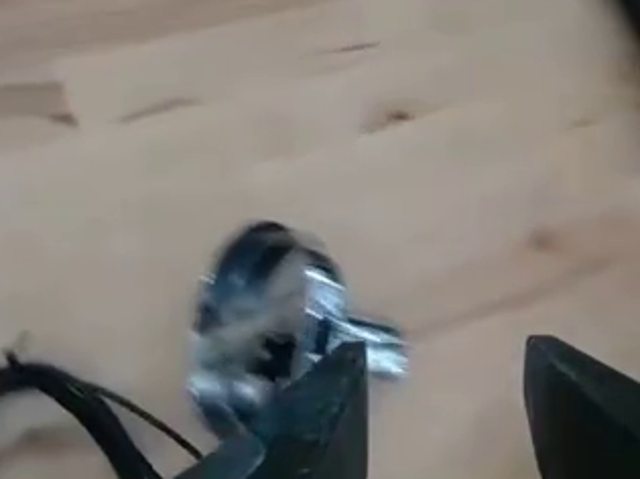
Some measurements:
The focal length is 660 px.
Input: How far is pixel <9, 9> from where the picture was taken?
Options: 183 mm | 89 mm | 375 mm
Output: 375 mm
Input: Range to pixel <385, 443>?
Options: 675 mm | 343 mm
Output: 343 mm
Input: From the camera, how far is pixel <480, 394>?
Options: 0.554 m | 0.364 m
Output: 0.364 m
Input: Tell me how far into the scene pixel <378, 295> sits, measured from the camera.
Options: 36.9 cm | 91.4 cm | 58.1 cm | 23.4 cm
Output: 36.9 cm
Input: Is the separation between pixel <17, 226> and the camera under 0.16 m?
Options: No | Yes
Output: No
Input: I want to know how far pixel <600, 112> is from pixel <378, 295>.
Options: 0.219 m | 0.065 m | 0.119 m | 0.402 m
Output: 0.219 m
